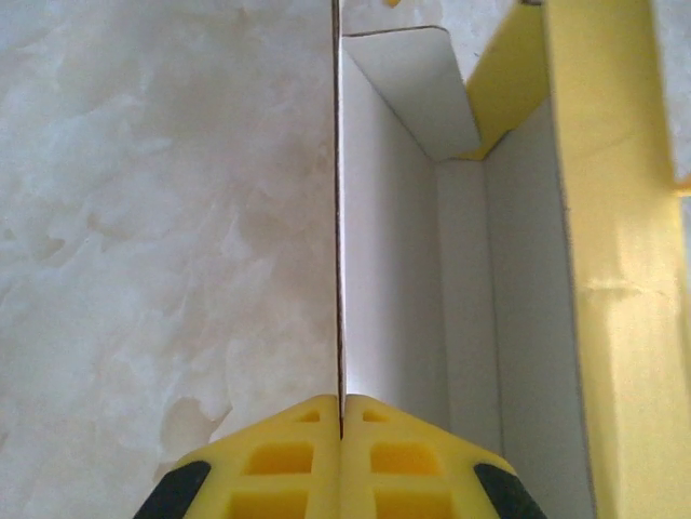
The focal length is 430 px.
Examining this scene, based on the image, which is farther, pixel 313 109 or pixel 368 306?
pixel 313 109

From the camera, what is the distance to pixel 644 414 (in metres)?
0.093

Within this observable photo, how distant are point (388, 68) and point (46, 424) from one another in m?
0.203

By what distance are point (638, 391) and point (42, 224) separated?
0.234m

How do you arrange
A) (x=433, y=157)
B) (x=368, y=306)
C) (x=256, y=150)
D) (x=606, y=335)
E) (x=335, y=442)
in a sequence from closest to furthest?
(x=335, y=442), (x=606, y=335), (x=368, y=306), (x=433, y=157), (x=256, y=150)

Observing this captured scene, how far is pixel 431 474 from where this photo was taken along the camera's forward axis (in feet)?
0.225

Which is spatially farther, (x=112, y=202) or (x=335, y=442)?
(x=112, y=202)

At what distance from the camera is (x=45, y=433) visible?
0.186m

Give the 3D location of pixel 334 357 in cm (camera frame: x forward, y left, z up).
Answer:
(21.8, 0.2, -4.8)

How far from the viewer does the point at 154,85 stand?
0.709ft

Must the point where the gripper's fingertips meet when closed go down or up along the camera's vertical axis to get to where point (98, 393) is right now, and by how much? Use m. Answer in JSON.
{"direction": "down", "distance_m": 0.025}

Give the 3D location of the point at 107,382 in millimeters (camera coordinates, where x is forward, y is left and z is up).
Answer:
(194, 106, -55)

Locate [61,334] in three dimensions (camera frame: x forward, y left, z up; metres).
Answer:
(0.192, 0.127, -0.033)

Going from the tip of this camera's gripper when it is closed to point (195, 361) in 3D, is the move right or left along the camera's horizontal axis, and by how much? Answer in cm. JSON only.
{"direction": "left", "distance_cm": 6.9}

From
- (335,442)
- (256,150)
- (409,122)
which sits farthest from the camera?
(256,150)

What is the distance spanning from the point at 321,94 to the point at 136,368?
0.559 feet

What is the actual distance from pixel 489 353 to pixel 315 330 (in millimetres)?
86

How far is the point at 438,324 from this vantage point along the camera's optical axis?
197 mm

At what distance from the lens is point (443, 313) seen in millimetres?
204

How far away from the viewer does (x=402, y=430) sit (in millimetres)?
74

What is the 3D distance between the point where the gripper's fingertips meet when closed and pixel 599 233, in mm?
72

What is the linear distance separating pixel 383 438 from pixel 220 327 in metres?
0.151

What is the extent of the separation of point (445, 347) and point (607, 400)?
112 mm

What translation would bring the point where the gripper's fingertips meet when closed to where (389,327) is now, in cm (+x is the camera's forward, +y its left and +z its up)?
(4.6, -1.6, 1.3)

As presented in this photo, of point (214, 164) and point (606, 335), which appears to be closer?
point (606, 335)

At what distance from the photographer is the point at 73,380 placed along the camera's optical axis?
191mm

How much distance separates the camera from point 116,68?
21.3cm
